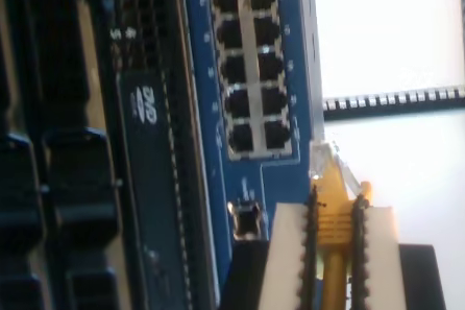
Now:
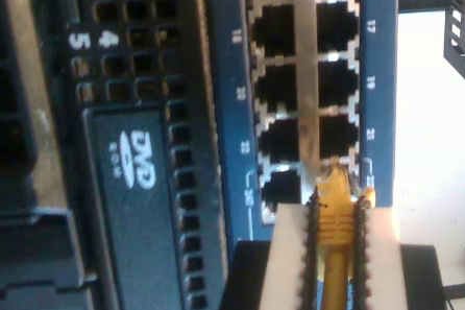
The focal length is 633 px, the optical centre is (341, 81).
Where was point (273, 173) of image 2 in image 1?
[234, 126]
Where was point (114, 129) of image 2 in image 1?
[132, 85]
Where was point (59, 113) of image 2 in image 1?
[104, 76]
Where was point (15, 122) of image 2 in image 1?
[79, 79]
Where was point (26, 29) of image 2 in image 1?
[88, 27]
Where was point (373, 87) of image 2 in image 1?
[291, 68]
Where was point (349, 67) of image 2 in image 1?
[275, 55]
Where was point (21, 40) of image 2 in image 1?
[85, 32]
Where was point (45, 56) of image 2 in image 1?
[98, 43]
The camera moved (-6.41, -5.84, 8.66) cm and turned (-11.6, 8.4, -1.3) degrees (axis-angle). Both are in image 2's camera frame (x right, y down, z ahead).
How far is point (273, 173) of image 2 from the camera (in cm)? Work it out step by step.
In image 1: (234, 126)
Lens distortion: small
Without the rotation = (234, 126) rotated by (11.6, -8.4, 1.3) degrees = (134, -7)
Disparity in y = -7 - 173 = -180 px
Pixels from centre = -7 - 81 = -88 px
Depth = (focal length * move down - pixels from centre * move ahead) / disparity = (633 * (-5.84) - (-88) * 8.66) / (-180) = (-3696.72 - (-762.08)) / (-180) = -2934.64 / (-180) = 16.3 cm
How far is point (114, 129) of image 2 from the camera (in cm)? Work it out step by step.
In image 1: (132, 85)
Lens distortion: small
Without the rotation = (132, 85) rotated by (11.6, -8.4, 1.3) degrees = (18, -55)
Disparity in y = -55 - 129 = -184 px
Pixels from centre = -55 - 81 = -136 px
Depth = (focal length * move down - pixels from centre * move ahead) / disparity = (633 * (-5.84) - (-136) * 8.66) / (-184) = (-3696.72 - (-1177.76)) / (-184) = -2518.96 / (-184) = 13.7 cm
